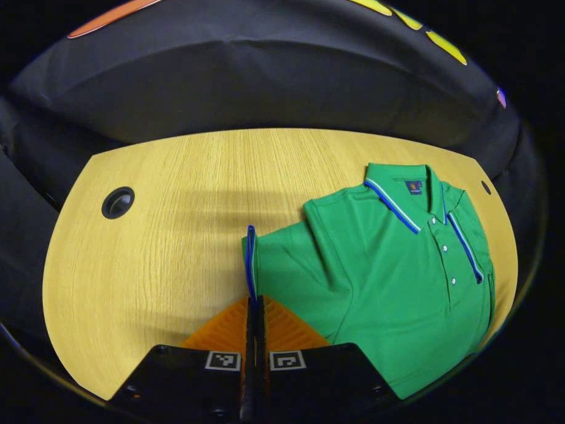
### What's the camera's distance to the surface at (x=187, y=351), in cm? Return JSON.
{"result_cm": 6}

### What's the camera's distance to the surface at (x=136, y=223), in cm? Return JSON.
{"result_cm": 18}

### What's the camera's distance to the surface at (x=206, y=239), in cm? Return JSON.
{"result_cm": 18}

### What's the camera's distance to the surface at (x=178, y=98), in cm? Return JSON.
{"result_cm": 22}

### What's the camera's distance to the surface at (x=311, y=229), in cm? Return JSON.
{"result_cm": 20}

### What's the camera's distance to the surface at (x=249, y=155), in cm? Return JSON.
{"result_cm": 26}

